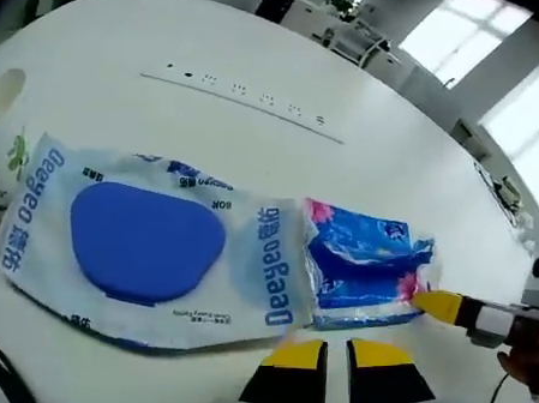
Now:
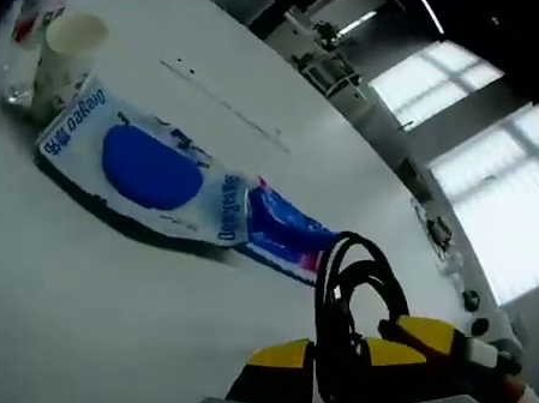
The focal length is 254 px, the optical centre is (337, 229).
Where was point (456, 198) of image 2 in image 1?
[515, 154]
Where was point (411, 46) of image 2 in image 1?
[430, 1]
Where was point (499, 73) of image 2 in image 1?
[528, 13]
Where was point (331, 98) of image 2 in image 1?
[367, 68]
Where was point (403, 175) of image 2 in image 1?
[459, 137]
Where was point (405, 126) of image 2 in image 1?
[447, 84]
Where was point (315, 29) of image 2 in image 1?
[328, 3]
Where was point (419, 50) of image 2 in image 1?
[440, 4]
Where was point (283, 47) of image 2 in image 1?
[301, 27]
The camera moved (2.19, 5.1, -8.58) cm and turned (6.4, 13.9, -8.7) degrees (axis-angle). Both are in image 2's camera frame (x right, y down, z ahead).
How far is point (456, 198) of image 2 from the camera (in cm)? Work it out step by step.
Same point in image 1: (515, 154)
Lens distortion: too large to triangulate
Depth by eye ≈ 238.5 cm
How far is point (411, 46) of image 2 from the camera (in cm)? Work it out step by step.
Same point in image 1: (430, 1)
Lens distortion: too large to triangulate
Depth by eye ≈ 368.6 cm
